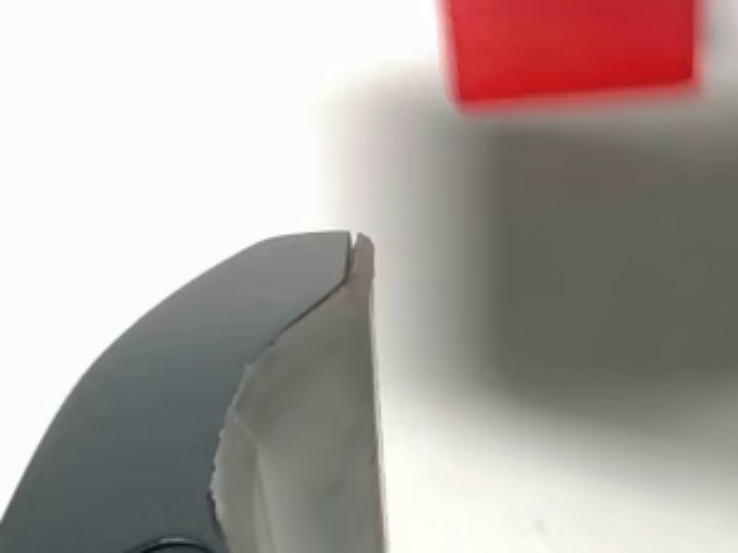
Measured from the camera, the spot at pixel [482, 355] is 23.5 cm away.
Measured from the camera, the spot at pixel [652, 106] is 19.4 cm away.
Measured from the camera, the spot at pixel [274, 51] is 20.5 cm away.
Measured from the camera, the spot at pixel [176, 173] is 22.6 cm away.
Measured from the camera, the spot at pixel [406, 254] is 22.5 cm away.
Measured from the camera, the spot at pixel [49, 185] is 23.5 cm away.
